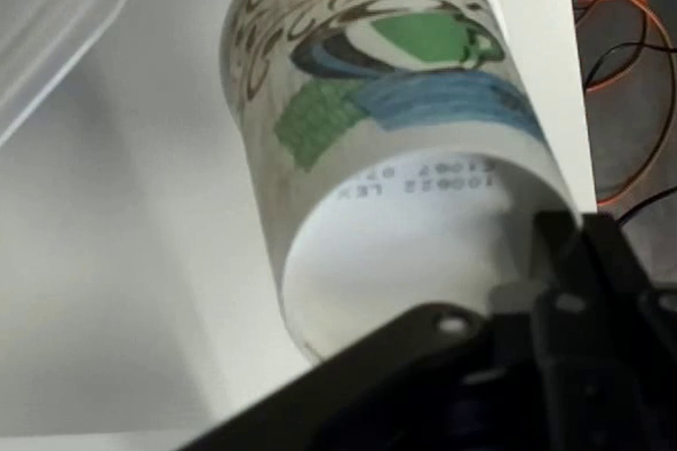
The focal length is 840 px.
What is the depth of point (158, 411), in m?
0.356
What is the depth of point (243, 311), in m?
0.356
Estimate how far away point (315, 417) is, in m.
0.100
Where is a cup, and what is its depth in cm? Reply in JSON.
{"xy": [405, 175], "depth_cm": 16.3}
